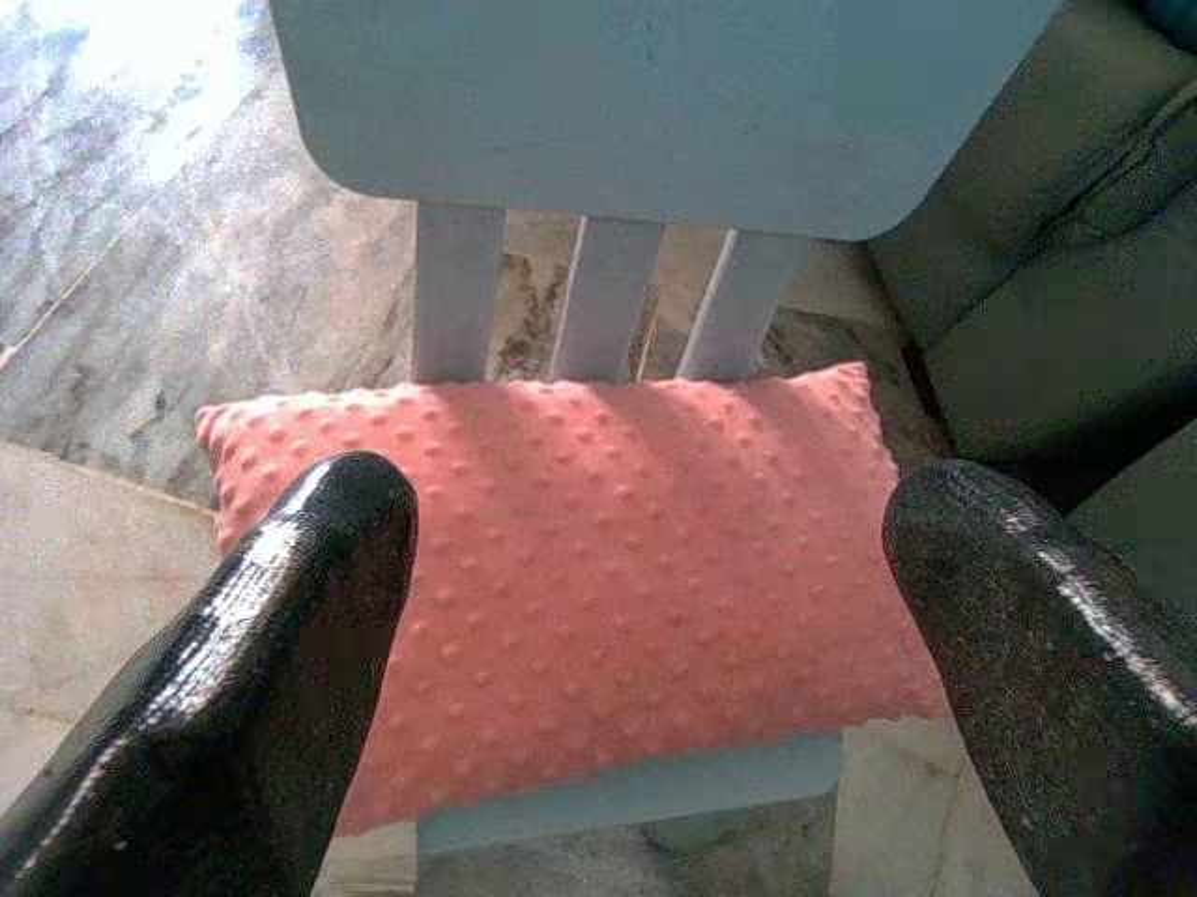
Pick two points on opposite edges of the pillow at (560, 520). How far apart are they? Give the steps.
Physical span ≈ 20.9 cm
Opposite edges: (533, 384), (610, 765)
Apparent span = √((610 - 533)² + (765 - 384)²) = 389 px
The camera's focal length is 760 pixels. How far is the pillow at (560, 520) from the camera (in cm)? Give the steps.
Distance = focal length · physical span / apparent span = 760 · 20.9 / 389 = 40.8 cm
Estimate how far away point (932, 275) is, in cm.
88.9
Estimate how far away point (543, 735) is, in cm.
35.4
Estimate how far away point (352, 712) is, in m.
0.080
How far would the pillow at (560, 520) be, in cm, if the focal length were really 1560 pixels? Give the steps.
Distance = focal length · physical span / apparent span = 1560 · 20.9 / 389 = 83.8 cm
